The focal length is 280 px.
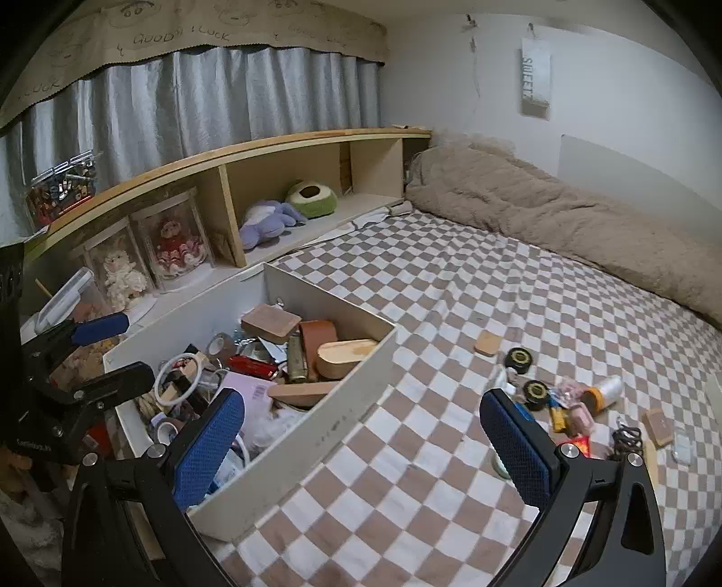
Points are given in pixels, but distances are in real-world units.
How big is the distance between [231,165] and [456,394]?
2.740ft

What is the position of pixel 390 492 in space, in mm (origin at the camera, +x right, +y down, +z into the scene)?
(30, 202, 263)

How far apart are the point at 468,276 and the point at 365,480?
0.512 meters

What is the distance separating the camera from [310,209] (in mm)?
810

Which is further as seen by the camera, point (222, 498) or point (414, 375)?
point (414, 375)

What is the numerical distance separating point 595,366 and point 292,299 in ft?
1.826

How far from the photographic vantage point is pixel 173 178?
0.389m

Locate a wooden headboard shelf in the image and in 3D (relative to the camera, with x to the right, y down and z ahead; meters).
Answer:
[271, 149], at (-0.210, -0.370, 0.537)

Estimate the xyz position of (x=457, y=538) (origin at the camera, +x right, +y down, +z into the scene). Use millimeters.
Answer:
(99, 239, 208)

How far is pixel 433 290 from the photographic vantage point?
0.586 metres

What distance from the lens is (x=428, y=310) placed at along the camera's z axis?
21.03 inches

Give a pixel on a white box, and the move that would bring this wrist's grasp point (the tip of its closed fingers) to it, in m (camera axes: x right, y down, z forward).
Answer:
(316,434), offset (-0.047, 0.084, 0.124)

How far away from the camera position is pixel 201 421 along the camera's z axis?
0.080m

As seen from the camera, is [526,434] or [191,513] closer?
[526,434]

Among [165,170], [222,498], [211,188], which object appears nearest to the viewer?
[222,498]

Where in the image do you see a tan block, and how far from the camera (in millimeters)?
[488, 342], 456 millimeters

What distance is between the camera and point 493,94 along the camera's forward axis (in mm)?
812

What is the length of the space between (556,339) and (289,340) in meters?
0.480

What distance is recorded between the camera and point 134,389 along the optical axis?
0.358 feet

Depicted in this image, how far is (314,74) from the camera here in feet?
2.607

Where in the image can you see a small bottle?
(603, 391)
